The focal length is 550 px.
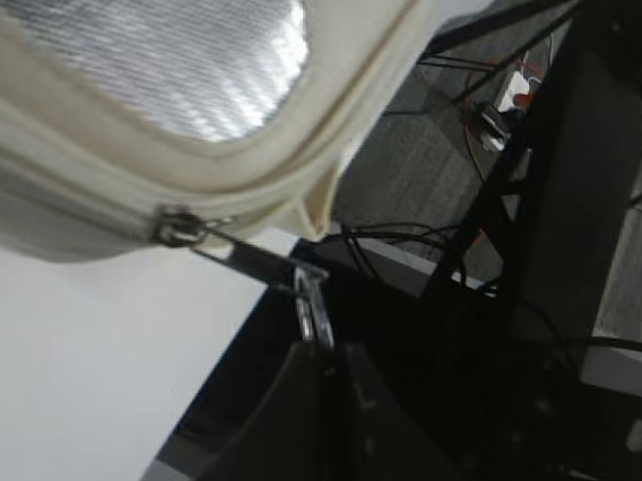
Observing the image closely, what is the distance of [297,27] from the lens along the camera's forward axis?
4.54 inches

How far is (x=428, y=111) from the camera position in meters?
1.569

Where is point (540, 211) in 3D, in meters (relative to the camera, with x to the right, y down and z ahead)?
(0.171, -0.023, 0.435)

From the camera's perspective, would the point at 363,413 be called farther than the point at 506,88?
No

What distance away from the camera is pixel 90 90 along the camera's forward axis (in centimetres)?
9.5

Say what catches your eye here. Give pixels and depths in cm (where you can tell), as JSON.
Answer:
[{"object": "slider", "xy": [179, 228], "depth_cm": 10.1}, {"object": "ring", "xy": [313, 306]}]

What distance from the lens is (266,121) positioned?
114mm

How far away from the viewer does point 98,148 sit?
0.094 metres

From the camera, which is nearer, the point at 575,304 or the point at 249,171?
the point at 249,171

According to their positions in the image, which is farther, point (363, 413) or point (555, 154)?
point (555, 154)

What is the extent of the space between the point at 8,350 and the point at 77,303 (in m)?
0.029

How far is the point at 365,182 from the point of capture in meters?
1.484

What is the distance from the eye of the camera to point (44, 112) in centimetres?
9.0

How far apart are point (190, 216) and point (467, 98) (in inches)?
64.91

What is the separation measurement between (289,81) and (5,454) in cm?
18.7

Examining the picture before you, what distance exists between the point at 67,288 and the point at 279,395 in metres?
0.157

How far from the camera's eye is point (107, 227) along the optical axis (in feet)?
0.326

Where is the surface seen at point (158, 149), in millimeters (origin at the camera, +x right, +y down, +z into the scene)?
(-29, -16, 100)
